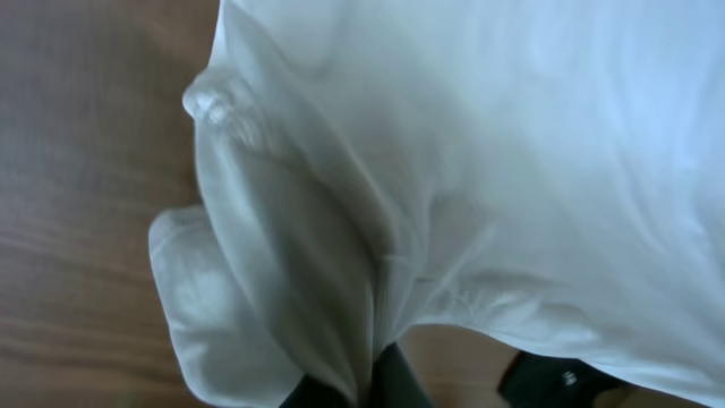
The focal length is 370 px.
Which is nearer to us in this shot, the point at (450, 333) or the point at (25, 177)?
the point at (25, 177)

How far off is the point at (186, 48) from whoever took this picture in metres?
0.194 metres

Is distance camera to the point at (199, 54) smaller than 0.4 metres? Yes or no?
yes

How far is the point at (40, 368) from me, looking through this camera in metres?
0.262 metres

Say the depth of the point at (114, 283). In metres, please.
0.249 metres

